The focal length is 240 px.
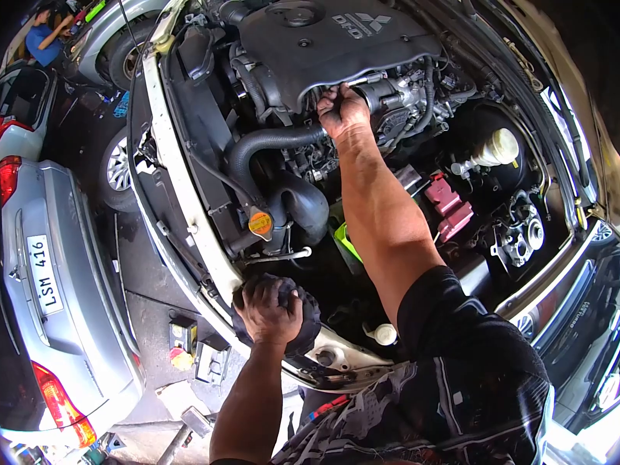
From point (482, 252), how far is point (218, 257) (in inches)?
22.30

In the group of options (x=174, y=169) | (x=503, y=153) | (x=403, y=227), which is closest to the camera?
(x=403, y=227)

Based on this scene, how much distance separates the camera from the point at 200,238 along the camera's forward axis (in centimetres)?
46.3

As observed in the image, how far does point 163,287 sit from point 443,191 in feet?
6.309

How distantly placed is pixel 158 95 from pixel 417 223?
2.343 feet

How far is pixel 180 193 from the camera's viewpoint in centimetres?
47.0

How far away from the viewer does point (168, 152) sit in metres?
0.481

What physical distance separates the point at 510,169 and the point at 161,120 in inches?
36.53

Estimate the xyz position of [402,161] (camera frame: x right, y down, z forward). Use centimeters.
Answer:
(38.6, -29.9, 91.4)

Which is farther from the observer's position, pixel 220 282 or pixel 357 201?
pixel 220 282

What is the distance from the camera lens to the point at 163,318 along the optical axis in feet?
5.152

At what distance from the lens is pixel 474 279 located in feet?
1.309

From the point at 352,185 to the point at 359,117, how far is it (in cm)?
13.5

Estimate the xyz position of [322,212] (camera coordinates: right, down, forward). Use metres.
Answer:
(0.026, -0.043, 0.520)

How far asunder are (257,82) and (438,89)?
0.414m

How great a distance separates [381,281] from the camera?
0.935 feet

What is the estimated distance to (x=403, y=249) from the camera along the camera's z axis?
0.274 m

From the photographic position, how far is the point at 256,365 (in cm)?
34.3

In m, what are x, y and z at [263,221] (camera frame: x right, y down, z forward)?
(-0.079, -0.019, 0.404)

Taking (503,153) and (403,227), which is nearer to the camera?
(403,227)

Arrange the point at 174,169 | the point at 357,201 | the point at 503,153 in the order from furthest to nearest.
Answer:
the point at 174,169, the point at 503,153, the point at 357,201

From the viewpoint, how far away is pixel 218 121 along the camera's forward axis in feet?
1.551

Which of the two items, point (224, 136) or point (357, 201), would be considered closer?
point (357, 201)
